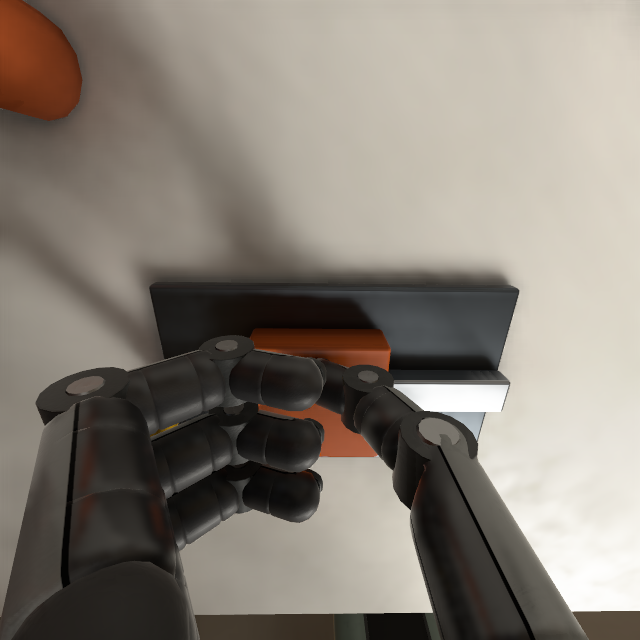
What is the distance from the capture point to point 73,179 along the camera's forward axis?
0.132 meters

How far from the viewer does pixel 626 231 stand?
0.471 feet

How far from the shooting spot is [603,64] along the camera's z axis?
0.119 m

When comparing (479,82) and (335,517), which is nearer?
(479,82)

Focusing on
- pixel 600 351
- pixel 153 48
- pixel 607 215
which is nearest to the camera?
pixel 153 48

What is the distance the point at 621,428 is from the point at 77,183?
329 millimetres

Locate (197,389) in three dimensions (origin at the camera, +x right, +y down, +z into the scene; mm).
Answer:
(-32, 18, 78)

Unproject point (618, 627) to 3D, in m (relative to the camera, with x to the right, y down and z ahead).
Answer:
(0.963, 0.992, 0.972)

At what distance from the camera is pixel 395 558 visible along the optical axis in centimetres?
23.9

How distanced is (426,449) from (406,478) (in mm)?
12

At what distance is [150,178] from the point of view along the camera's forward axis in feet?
0.434

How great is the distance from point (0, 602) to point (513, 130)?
0.492 meters

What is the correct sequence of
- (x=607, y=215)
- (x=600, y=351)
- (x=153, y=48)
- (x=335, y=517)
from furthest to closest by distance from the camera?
(x=335, y=517)
(x=600, y=351)
(x=607, y=215)
(x=153, y=48)

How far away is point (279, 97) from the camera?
122 millimetres

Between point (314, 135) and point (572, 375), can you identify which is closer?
point (314, 135)

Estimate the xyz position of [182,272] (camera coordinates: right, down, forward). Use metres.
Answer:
(-0.068, -0.023, 0.148)

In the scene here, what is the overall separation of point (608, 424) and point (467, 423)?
0.095 metres

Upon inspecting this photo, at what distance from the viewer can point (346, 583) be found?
251 mm

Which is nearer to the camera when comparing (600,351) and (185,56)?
(185,56)

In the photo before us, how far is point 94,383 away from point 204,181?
99 mm

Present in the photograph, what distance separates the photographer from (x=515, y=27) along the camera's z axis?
0.114 m

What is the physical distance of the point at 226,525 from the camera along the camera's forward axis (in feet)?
0.725

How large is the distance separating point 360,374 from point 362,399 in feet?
0.038
